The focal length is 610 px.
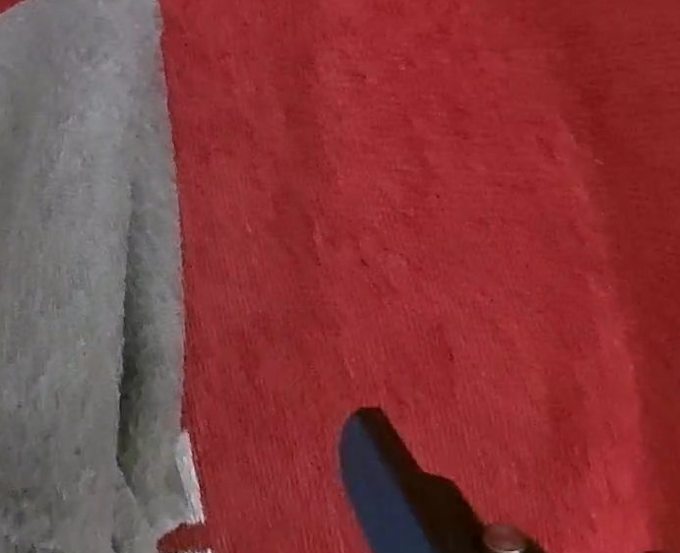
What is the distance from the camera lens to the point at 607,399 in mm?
126

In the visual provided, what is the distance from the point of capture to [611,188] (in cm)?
13.1

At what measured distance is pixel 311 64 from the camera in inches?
5.69

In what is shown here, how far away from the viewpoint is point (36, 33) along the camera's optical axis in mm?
159

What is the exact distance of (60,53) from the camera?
15.5cm

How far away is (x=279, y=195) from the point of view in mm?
145

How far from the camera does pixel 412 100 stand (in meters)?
0.137

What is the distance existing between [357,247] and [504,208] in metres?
0.035

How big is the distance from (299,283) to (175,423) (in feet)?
0.172

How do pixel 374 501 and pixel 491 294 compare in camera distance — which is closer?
pixel 374 501

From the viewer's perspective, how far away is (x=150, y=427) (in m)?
0.155

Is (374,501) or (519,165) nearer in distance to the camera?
(374,501)

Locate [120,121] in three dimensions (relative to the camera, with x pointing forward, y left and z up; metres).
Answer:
(0.152, 0.058, 0.043)

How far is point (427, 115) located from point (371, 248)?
0.033 meters

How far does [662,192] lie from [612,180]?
0.014m

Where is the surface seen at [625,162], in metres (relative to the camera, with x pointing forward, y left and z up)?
(0.131, -0.070, 0.025)
